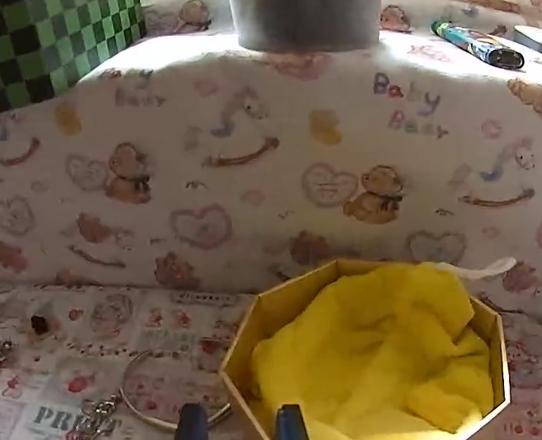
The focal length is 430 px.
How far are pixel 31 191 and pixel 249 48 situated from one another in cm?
15.4

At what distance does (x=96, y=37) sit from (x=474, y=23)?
23.3cm

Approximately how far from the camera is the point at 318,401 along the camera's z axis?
17.2cm

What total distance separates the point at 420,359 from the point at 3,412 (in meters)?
0.225

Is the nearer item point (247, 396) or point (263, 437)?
point (263, 437)

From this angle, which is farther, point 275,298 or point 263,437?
point 275,298

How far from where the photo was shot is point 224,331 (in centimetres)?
23.8

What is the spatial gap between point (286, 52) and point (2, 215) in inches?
8.13

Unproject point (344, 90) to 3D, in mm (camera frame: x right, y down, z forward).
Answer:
(32, -58, 184)

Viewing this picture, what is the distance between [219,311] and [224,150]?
9.6cm

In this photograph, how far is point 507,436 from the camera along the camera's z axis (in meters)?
0.169

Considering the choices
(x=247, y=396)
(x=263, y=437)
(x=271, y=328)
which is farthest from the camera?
(x=271, y=328)

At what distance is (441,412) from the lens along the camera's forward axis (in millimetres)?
156

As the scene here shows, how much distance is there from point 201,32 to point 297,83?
0.370ft

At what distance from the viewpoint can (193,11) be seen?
0.272 meters

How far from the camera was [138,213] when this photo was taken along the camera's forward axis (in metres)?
0.237

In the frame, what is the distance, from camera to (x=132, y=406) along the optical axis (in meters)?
0.193

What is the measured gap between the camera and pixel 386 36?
8.68 inches

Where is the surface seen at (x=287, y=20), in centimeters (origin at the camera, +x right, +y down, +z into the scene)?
(0.9, -9.6, 19.0)

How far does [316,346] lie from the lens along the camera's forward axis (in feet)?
0.653

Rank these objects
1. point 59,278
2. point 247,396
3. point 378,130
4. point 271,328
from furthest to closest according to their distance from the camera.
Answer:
point 59,278 > point 271,328 > point 378,130 > point 247,396

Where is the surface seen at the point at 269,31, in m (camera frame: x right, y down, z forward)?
(0.001, -0.092, 0.195)
